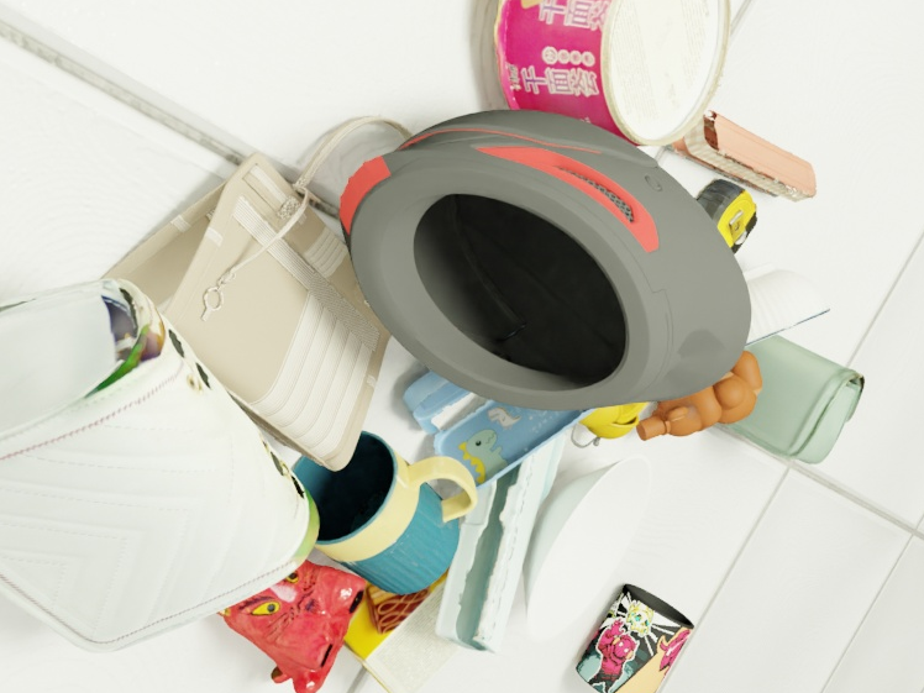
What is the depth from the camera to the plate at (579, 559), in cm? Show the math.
Opposite edges: (632, 456), (540, 640)
Real size across the line of sight ≈ 17.0 cm
Apparent size = √((632 - 540)² + (640 - 456)²) = 206 px
Focal length ≈ 1130 px
Depth = focal length · real size / apparent size = 1130 · 17.0 / 206 = 93.3 cm
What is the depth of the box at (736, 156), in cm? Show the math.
Opposite edges: (690, 130), (815, 195)
Real size across the line of sight ≈ 12.0 cm
Apparent size = √((815 - 690)² + (195 - 130)²) = 141 px
Depth = focal length · real size / apparent size = 1130 · 12.0 / 141 = 96.2 cm
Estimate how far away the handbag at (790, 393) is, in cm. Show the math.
Opposite edges: (748, 347), (860, 399)
Real size across the line of sight ≈ 12.1 cm
Apparent size = √((860 - 748)² + (399 - 347)²) = 123 px
Depth = focal length · real size / apparent size = 1130 · 12.1 / 123 = 111.2 cm
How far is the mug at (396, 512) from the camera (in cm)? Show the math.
Opposite edges: (293, 472), (459, 540)
Real size across the line of sight ≈ 12.3 cm
Apparent size = √((459 - 293)² + (540 - 472)²) = 179 px
Depth = focal length · real size / apparent size = 1130 · 12.3 / 179 = 77.6 cm
